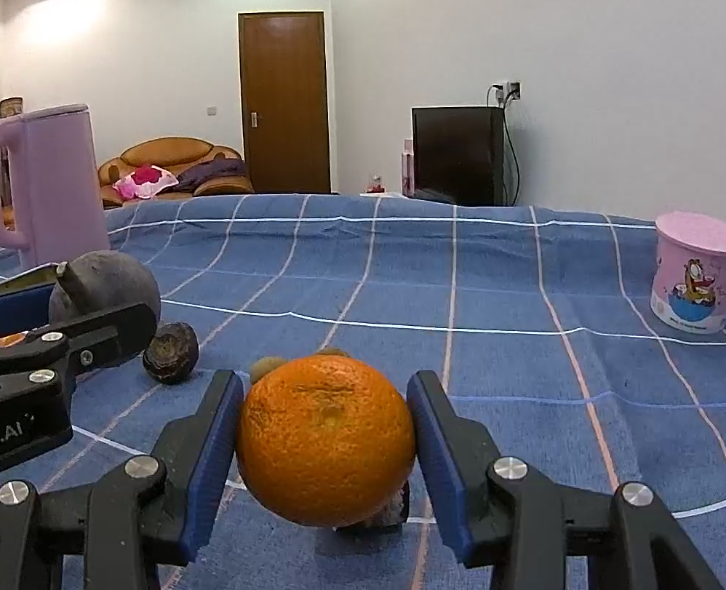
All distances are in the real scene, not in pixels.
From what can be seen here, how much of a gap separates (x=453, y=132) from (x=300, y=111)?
287.0 centimetres

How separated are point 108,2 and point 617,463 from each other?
16.414 ft

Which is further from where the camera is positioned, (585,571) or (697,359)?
(697,359)

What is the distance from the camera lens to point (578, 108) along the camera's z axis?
50.08 inches

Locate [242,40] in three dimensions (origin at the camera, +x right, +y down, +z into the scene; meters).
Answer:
(-1.159, -2.526, 3.806)

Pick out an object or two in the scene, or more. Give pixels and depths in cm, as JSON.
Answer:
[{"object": "large orange", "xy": [324, 439], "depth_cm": 9.6}]

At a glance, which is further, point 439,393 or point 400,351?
point 400,351

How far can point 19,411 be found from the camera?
7.9 cm

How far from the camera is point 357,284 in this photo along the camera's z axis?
43.3 centimetres

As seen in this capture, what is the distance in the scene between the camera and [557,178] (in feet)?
4.799

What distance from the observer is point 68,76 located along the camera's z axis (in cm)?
334.0

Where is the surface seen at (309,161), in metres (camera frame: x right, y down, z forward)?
(-0.541, -1.372, 4.453)

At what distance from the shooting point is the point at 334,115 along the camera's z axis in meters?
4.338

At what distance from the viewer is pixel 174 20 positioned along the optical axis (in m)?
3.516

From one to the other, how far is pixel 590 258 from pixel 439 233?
0.542ft

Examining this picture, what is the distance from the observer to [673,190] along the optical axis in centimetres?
97.1

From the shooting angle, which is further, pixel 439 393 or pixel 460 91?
pixel 460 91

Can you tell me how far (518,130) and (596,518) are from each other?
1.806 m
